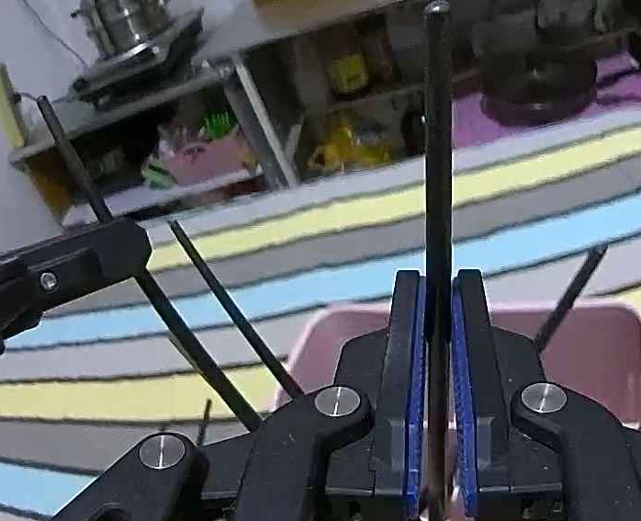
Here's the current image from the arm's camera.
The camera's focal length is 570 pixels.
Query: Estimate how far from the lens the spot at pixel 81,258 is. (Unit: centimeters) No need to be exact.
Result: 16
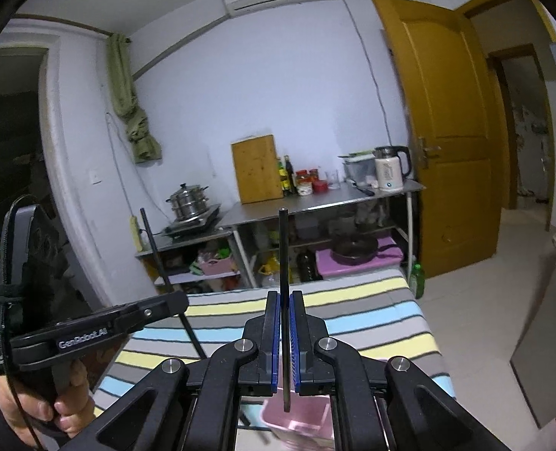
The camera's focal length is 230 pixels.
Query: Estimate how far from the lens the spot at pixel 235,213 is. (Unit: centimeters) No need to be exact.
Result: 147
